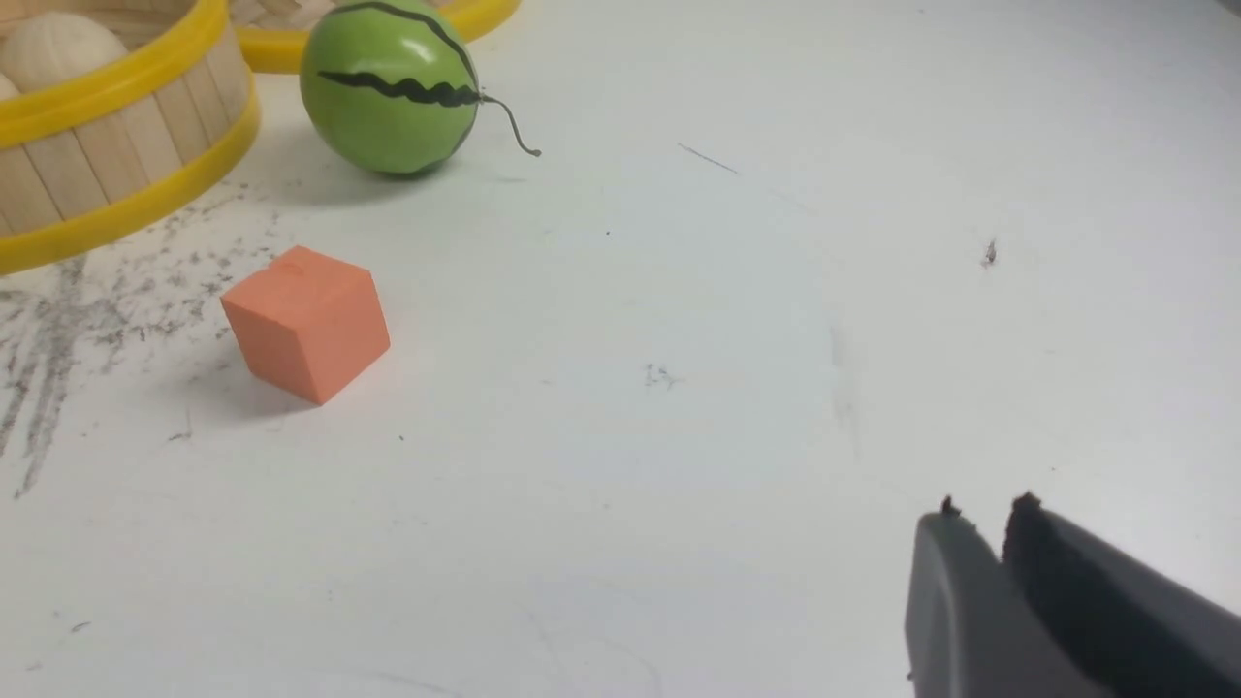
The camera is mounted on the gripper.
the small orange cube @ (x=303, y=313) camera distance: 28.8 cm
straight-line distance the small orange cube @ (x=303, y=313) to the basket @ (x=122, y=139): 15.0 cm
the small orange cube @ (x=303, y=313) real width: 5.4 cm
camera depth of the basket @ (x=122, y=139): 36.4 cm
